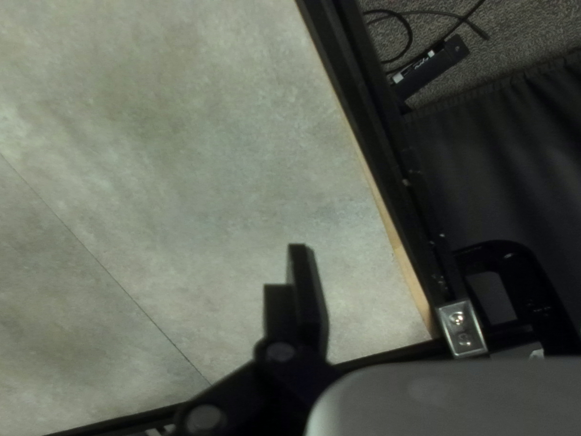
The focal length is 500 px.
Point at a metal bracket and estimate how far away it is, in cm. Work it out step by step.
Pixel: (464, 336)
Edge pixels: (445, 336), (479, 324)
Size in pixels = √((479 - 445)² + (336 - 324)²) = 36 px
True size ≈ 2.0 cm
Depth = focal length · true size / size in pixels = 500 · 2.0 / 36 = 27.8 cm
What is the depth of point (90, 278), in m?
0.309
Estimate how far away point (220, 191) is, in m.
0.260
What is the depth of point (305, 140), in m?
0.237
